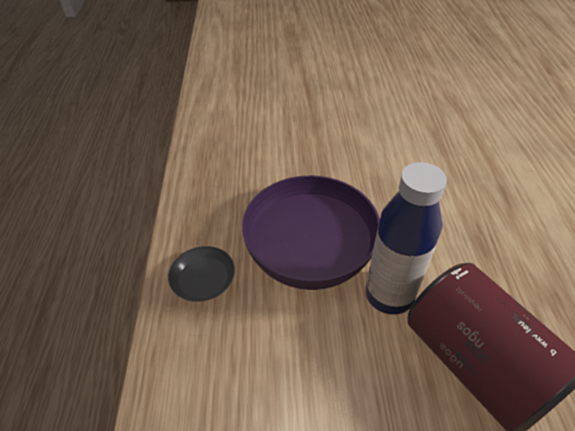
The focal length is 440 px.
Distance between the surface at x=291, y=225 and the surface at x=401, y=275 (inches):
6 inches
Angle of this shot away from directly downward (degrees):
42 deg
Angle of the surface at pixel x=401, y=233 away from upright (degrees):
19 deg
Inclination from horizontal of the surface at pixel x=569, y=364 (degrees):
12 deg
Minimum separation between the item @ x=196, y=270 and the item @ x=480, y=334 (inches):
6 inches
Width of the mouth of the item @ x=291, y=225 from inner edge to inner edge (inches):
5 inches
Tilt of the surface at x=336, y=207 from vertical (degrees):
90 deg
